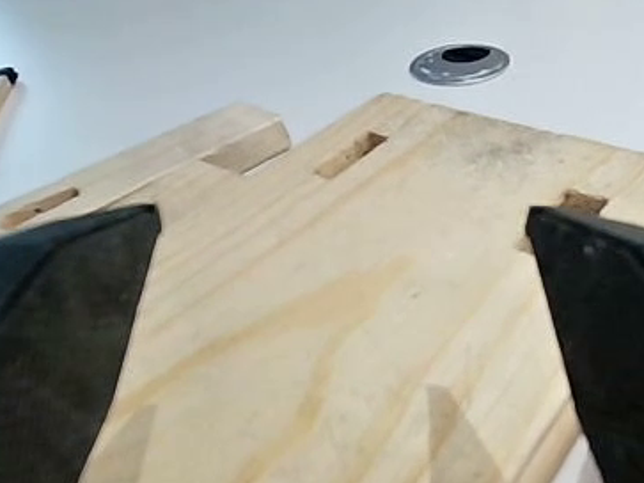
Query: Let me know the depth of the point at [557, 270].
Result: 8.6 centimetres
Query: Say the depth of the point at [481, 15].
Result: 38.3 centimetres
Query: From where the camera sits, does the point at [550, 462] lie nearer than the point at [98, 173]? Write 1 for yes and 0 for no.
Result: 1
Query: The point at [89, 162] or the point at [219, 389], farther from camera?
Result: The point at [89, 162]
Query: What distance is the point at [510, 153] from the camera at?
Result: 19.3 centimetres
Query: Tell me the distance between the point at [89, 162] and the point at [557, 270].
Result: 26.7 centimetres
